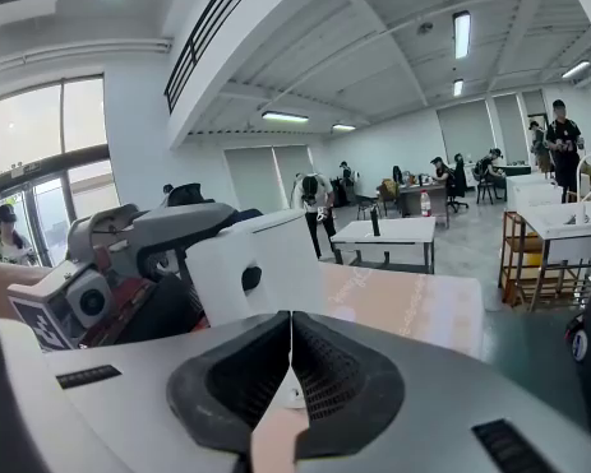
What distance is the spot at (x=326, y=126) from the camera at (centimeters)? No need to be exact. Depth: 512 centimeters.
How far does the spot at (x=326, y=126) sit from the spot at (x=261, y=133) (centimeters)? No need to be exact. Best guess: 197 centimeters.
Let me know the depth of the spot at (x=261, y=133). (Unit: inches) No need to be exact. 183 inches, roughly.
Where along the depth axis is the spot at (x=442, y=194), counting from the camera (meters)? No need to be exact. The camera is 2.71 meters from the spot at (x=442, y=194).
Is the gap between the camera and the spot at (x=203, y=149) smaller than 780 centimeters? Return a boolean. true
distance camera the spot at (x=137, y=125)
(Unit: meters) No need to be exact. I'd say 2.71 meters.
